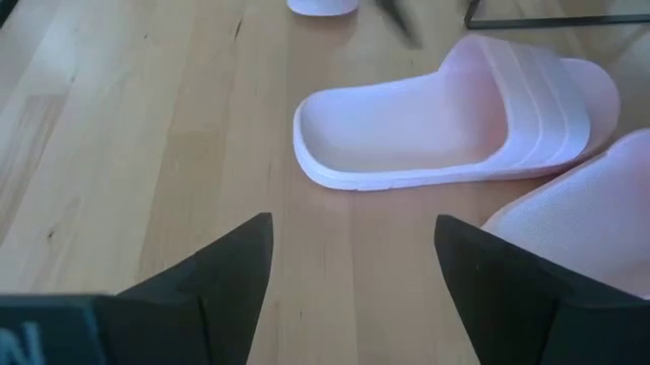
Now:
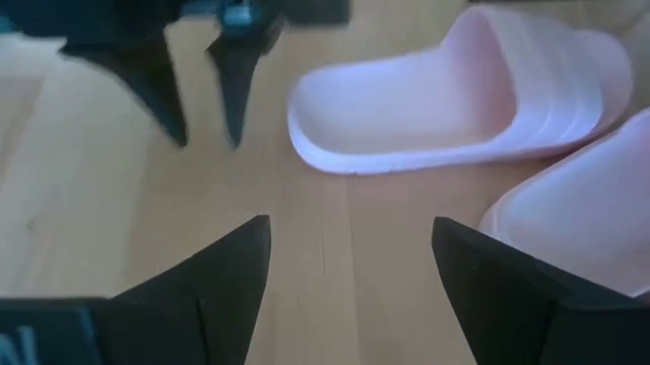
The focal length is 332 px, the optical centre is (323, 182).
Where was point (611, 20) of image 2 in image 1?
[599, 49]
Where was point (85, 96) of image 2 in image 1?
[104, 114]
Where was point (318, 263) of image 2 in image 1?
[320, 274]
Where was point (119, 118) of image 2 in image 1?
[135, 134]
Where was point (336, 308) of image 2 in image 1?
[337, 318]
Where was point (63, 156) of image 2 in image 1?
[82, 170]
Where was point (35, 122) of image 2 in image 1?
[56, 137]
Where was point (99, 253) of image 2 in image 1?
[113, 262]
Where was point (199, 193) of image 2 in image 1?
[209, 206]
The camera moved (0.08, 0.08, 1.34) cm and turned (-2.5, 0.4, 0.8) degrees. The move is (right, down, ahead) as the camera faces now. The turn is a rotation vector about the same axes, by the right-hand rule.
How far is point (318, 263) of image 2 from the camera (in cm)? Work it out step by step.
Match in image 1: (320, 274)
Lens distortion: small
With the camera's turn undone = (320, 274) rotated by (2.5, -0.4, -0.8) degrees = (319, 259)
Parallax in y = 259 − 263 = -4 px, too small to triangulate
Depth by eye ≈ 20.4 cm
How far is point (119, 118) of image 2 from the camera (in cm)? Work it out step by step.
Match in image 1: (135, 134)
Lens distortion: small
With the camera's turn undone = (135, 134) rotated by (2.5, -0.4, -0.8) degrees = (130, 122)
Parallax in x = 130 − 119 = 11 px
Pixels from centre = 130 − 323 = -193 px
Depth = (focal length × move right − pixels from centre × move ahead) ÷ parallax = (332 × 0.08 − (-193) × 1.34) ÷ 11 = (26.56 − (-258.62)) ÷ 11 = 285.18 ÷ 11 = 25.9 cm
